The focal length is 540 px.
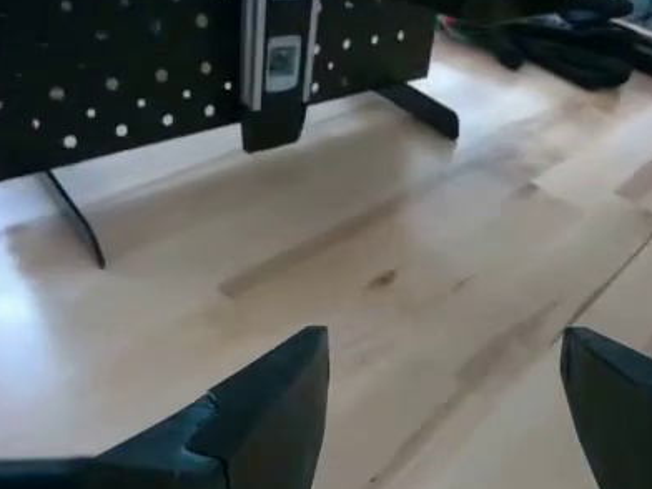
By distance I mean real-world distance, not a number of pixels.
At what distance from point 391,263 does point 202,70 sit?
0.494 ft

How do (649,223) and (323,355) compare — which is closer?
(323,355)

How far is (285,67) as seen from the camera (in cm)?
31.7

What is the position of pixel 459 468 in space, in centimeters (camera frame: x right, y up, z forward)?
(5.2, -8.7, 20.1)

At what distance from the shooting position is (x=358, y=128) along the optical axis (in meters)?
0.40

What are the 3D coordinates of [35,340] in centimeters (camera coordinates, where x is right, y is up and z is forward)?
(-11.8, -4.0, 23.7)

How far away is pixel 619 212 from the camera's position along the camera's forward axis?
34.4cm

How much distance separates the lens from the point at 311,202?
0.33 m

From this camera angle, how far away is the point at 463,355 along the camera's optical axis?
243mm

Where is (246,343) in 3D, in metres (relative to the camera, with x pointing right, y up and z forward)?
(-0.034, -0.043, 0.242)

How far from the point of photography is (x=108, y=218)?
30.0cm

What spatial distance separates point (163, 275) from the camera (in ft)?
0.89

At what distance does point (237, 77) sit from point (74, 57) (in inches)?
3.43

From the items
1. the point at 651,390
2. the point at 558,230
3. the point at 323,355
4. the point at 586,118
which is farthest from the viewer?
the point at 586,118

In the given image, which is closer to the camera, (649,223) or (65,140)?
(65,140)

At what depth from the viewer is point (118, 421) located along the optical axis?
8.28 inches

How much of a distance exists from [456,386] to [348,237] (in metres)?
0.11

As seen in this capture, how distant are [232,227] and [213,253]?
23 millimetres

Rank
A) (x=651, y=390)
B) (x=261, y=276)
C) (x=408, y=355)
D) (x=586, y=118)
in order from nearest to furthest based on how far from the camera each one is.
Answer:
(x=651, y=390) → (x=408, y=355) → (x=261, y=276) → (x=586, y=118)

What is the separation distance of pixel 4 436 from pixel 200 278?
9.9 centimetres

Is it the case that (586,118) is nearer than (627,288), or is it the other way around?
(627,288)

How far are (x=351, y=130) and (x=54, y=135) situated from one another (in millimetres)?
192

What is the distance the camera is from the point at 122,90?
292 mm
